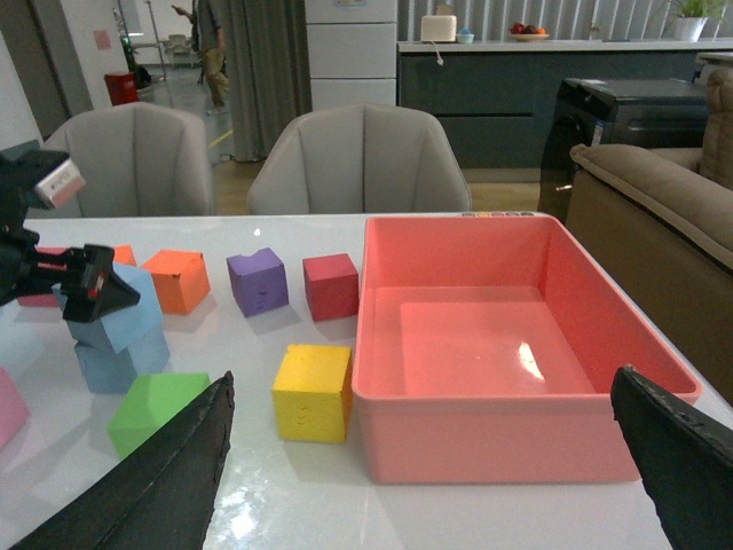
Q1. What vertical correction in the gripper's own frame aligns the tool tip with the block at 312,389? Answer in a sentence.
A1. The gripper's vertical error to the block at 312,389, expressed in its own frame, is 7.8 inches down.

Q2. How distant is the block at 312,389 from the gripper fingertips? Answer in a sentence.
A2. Measured at the fingertips, my distance to the block at 312,389 is 11.5 inches.

